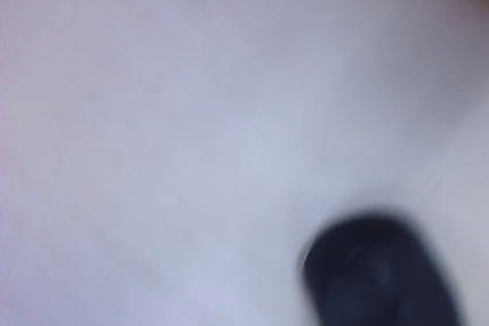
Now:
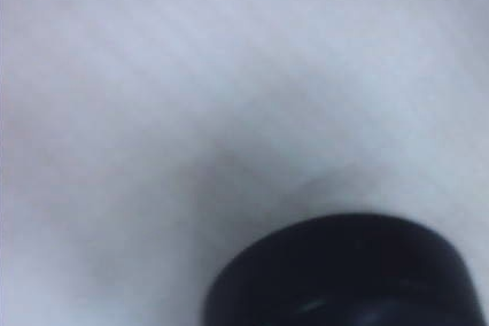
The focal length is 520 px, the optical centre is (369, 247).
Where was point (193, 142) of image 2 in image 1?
[285, 185]
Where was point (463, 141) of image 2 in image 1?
[412, 172]
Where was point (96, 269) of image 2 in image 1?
[240, 255]
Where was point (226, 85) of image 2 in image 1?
[300, 156]
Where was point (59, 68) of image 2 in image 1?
[220, 156]
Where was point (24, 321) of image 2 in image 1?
[202, 289]
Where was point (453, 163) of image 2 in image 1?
[410, 183]
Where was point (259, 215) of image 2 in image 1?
[320, 218]
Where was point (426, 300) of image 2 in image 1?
[412, 238]
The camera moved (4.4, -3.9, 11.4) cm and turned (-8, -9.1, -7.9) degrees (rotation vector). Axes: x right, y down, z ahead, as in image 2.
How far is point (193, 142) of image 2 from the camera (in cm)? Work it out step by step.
Same point in image 1: (285, 185)
Lens distortion: small
Corrected for the turn = (285, 185) rotated by (8, 9.1, 7.9) degrees = (382, 105)
Shift in x = 382 - 193 = 189 px
Pixels from centre = 382 - 369 = 13 px
Depth = (focal length * move right - pixels from centre * move ahead) / shift = (520 * 4.4 - 13 * 11.4) / 189 = (2288 - 148.2) / 189 = 2139.8 / 189 = 11.3 cm
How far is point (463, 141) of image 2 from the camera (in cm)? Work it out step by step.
Same point in image 1: (412, 172)
Lens distortion: small
Corrected for the turn = (412, 172) rotated by (8, 9.1, 7.9) degrees = (515, 106)
Shift in x = 515 - 463 = 52 px
Pixels from centre = 515 - 369 = 146 px
Depth = (focal length * move right - pixels from centre * move ahead) / shift = (520 * 4.4 - 146 * 11.4) / 52 = (2288 - 1664.4) / 52 = 623.6 / 52 = 12.0 cm
